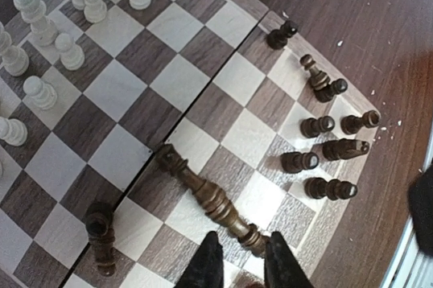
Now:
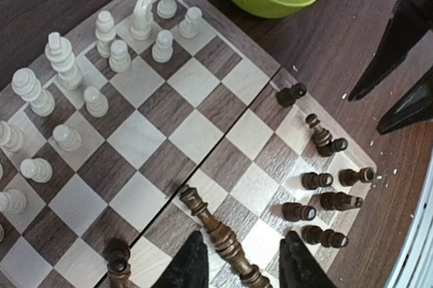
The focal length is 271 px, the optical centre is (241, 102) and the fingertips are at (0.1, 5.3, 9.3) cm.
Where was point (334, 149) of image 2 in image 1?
[333, 92]
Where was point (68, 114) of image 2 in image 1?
[42, 71]
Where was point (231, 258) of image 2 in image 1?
[223, 220]
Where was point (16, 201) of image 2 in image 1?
out of view
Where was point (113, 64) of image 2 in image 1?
[89, 14]
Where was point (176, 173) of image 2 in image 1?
[160, 123]
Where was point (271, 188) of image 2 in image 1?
[267, 137]
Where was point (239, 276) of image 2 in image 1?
[236, 239]
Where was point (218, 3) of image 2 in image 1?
out of view
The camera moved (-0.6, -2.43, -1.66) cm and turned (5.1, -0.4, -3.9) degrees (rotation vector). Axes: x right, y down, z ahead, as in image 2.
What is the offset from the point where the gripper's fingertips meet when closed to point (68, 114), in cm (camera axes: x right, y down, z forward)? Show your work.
In image 1: (42, 71)
Lens distortion: too large to triangulate
Depth ≈ 16.0 cm
Right of the camera ≈ -11.9 cm
Down from the camera ≈ 0.8 cm
Offset = (right, down, depth) − fingertips = (-11.9, 0.8, 16.0) − (0.1, 5.3, 9.3) = (-12.0, -4.5, 6.7) cm
Between the fingers? no
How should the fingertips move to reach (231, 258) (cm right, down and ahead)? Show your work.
In image 1: (223, 220)
Lens distortion: too large to triangulate
Depth ≈ 15.8 cm
Right of the camera ≈ -0.7 cm
Down from the camera ≈ 10.3 cm
Offset = (right, down, depth) − fingertips = (-0.7, 10.3, 15.8) − (0.1, 5.3, 9.3) = (-0.8, 5.0, 6.5) cm
Between the fingers? no
